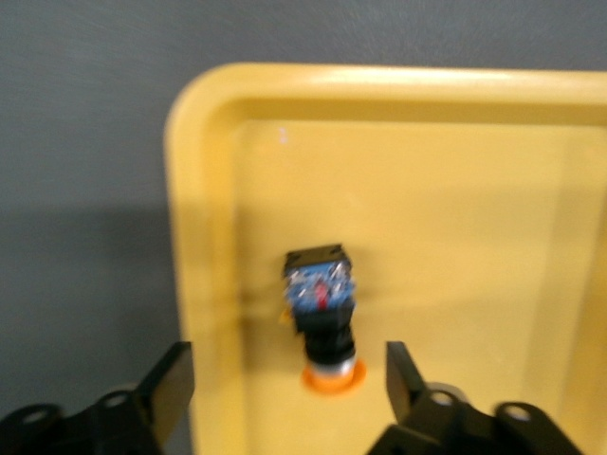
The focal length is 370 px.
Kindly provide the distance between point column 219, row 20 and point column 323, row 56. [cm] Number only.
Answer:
5.4
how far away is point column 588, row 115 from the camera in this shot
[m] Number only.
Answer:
0.186
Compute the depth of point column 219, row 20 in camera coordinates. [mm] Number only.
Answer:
180
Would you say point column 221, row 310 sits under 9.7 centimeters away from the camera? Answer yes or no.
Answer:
No
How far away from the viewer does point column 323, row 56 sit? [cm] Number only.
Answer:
18.7
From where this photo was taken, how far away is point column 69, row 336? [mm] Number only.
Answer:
219
